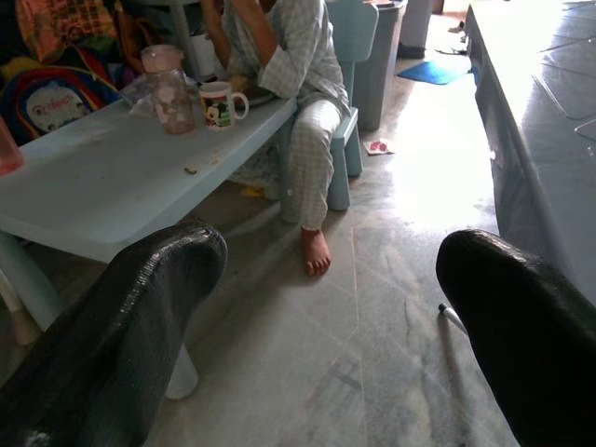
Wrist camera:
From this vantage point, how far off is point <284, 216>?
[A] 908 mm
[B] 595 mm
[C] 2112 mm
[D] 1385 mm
D
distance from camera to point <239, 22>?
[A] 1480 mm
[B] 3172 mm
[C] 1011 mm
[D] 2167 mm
C
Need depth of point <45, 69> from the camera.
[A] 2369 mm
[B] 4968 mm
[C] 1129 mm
C
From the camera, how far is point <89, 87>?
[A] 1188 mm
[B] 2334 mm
A
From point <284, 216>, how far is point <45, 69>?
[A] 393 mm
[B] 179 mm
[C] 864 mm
C
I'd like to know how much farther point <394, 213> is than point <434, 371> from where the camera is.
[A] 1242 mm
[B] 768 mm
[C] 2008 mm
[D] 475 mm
D
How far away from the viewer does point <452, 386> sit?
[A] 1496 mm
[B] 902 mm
B
